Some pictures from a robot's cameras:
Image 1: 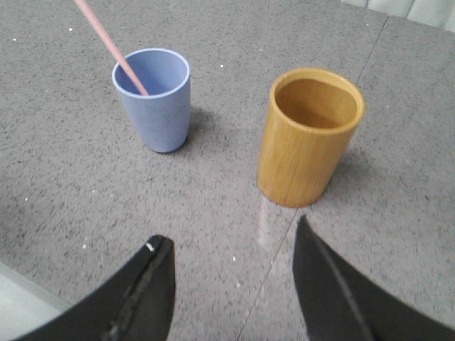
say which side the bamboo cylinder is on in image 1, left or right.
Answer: Right.
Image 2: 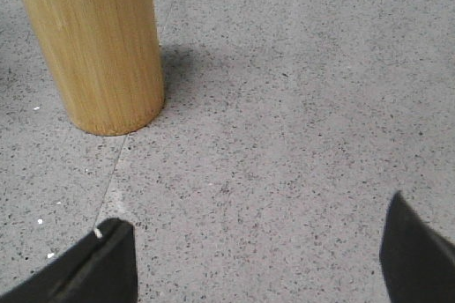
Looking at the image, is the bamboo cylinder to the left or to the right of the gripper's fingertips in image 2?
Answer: Left.
